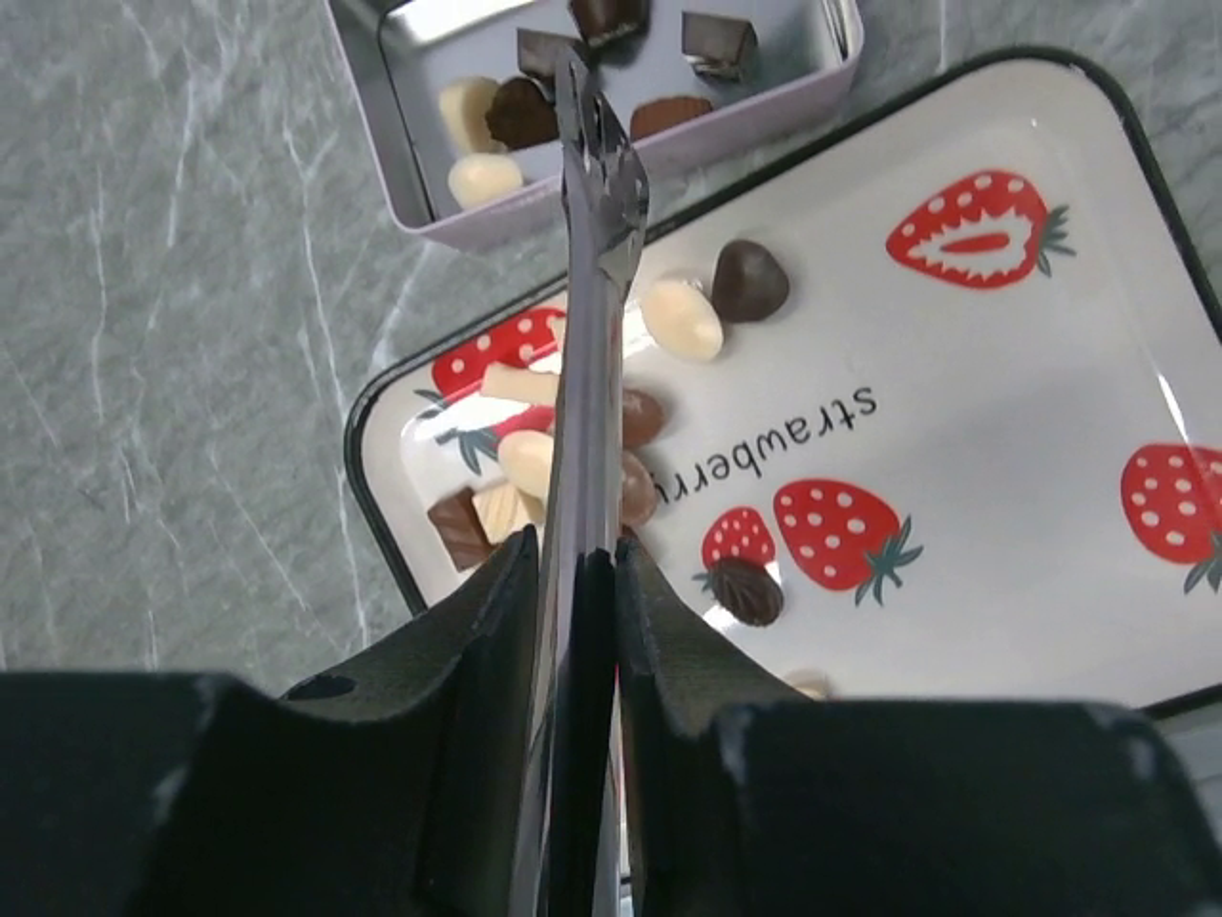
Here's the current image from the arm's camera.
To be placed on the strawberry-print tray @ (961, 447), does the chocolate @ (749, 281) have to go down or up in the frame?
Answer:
down
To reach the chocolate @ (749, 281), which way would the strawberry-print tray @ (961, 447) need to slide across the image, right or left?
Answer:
left
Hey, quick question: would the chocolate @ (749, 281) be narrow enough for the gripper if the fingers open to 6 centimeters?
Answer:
yes
